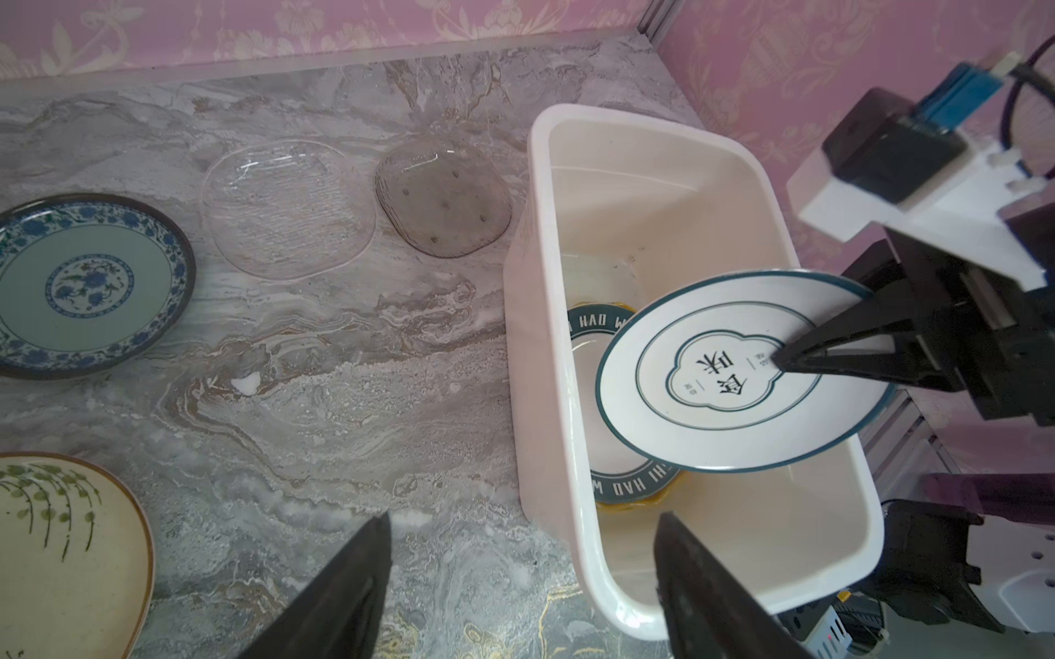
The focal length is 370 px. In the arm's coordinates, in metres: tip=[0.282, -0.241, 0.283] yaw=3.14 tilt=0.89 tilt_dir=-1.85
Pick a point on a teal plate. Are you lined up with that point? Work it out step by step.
Teal plate: at (96, 259)
Where the gripper would land if it went straight down: (429, 493)
Error right in the image ≈ -0.290 m
Error up in the image ≈ 0.177 m
Image right, in the arm's axes = (cos(yaw), sin(yaw)) = (cos(3.14), sin(3.14)) = (-1.000, 0.002)
Image up, in the arm's axes = (-sin(yaw), cos(yaw)) = (-0.002, -1.000)
Move = error right × image right + error up × image up = -0.290 × (-1.000, 0.002) + 0.177 × (-0.002, -1.000) = (0.290, -0.178) m
Target = tip + move = (0.282, -0.241) + (0.290, -0.178) = (0.572, -0.419) m
Distance to move = √(0.290² + (-0.178)²) = 0.340 m
Lined up (within 0.02 m)? 0.340 ≥ 0.02, so no
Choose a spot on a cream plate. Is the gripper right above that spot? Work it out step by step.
Cream plate: at (698, 401)
Where the gripper would land if it went straight down: (429, 493)
Error right in the image ≈ 0.168 m
Error up in the image ≈ 0.058 m
Image right, in the arm's axes = (cos(yaw), sin(yaw)) = (cos(3.14), sin(3.14)) = (-1.000, 0.002)
Image up, in the arm's axes = (-sin(yaw), cos(yaw)) = (-0.002, -1.000)
Move = error right × image right + error up × image up = 0.168 × (-1.000, 0.002) + 0.058 × (-0.002, -1.000) = (-0.168, -0.058) m
Target = tip + move = (0.282, -0.241) + (-0.168, -0.058) = (0.114, -0.299) m
Distance to move = √((-0.168)² + (-0.058)²) = 0.178 m
Lined up (within 0.02 m)? 0.178 ≥ 0.02, so no
